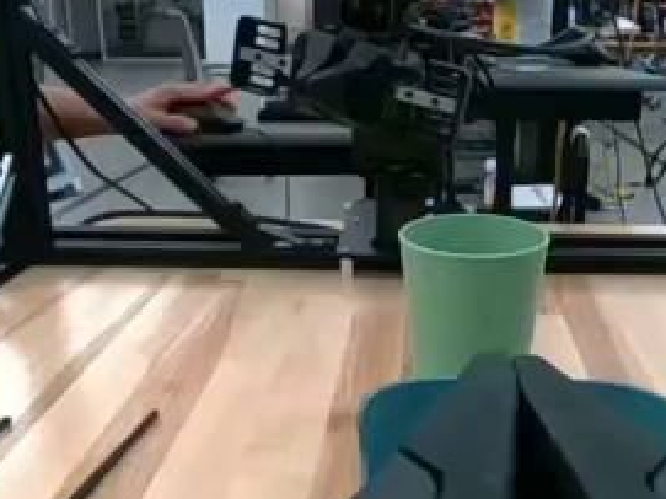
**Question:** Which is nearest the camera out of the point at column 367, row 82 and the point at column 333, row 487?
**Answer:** point at column 333, row 487

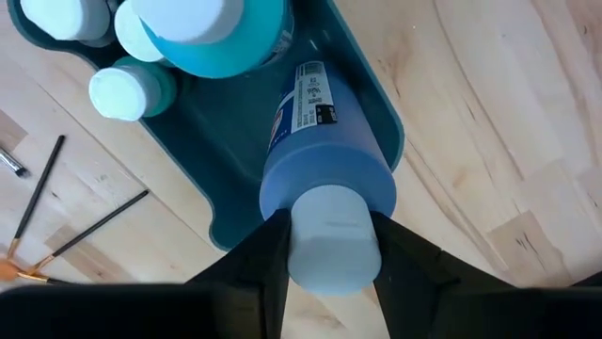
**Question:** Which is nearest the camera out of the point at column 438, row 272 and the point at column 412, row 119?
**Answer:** point at column 438, row 272

